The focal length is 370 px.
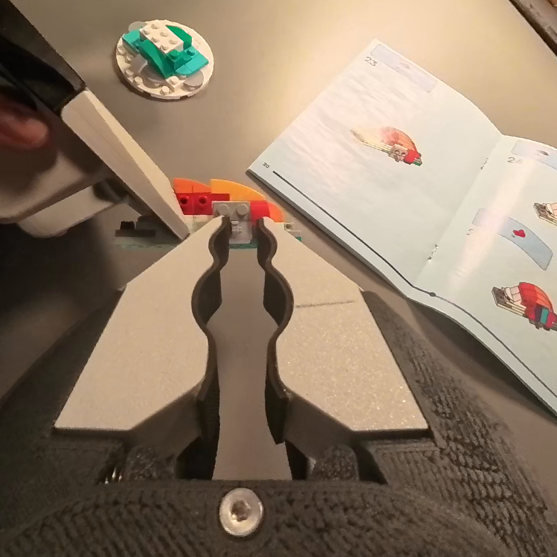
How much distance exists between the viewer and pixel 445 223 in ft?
0.861

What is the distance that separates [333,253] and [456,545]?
0.622 ft

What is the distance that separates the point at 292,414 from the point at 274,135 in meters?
0.212

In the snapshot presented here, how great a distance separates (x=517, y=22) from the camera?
1.166 ft

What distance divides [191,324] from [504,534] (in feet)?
0.207

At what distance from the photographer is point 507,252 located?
0.253 m

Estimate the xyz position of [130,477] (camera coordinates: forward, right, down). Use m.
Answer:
(0.058, -0.023, 0.031)

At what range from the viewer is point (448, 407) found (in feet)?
0.238

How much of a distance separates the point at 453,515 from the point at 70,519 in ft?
0.172

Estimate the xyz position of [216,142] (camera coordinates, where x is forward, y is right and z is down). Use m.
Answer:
(0.231, -0.041, -0.088)

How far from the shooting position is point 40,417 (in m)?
0.064

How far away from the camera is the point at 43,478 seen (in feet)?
0.186

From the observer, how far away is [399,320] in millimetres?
91

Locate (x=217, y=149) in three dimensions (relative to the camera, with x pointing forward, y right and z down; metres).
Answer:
(0.231, -0.040, -0.084)

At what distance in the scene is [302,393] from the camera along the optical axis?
7.3cm

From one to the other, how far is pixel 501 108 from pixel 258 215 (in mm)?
271

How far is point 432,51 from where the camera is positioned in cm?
31.2
